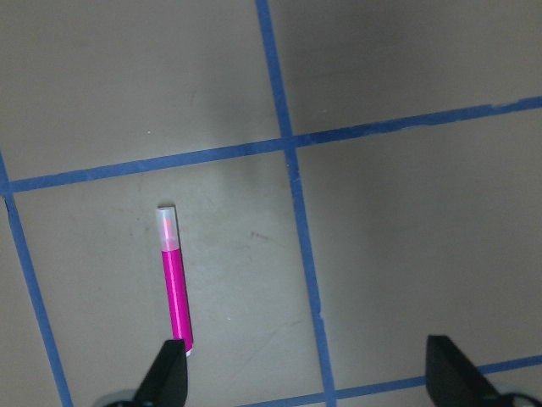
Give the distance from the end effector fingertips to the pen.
20.9 cm
